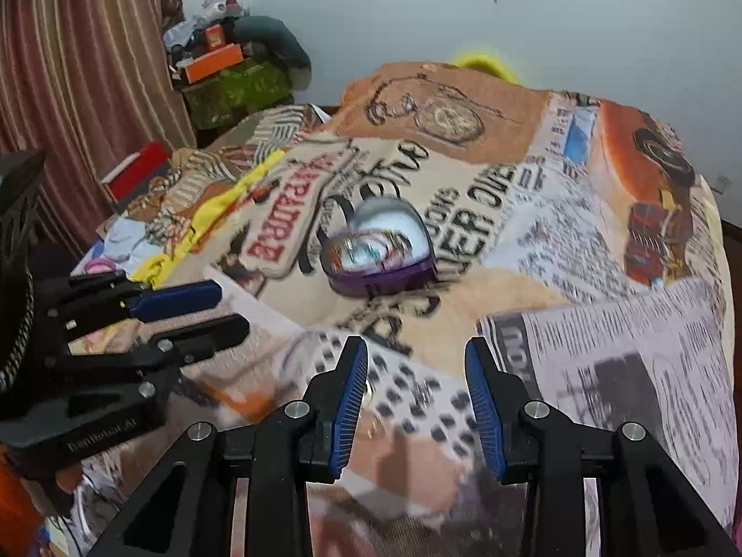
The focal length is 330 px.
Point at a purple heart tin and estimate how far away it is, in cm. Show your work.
Location: (385, 251)
Edge pixels: (320, 258), (428, 236)
Apparent size = sqrt((428 - 320)^2 + (258 - 236)^2) = 110 px
Physical size ≈ 10.0 cm
Depth = focal length * physical size / apparent size = 330 * 10.0 / 110 = 30.0 cm
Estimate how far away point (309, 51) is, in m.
1.40
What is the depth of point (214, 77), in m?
1.15
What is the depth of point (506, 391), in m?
0.09
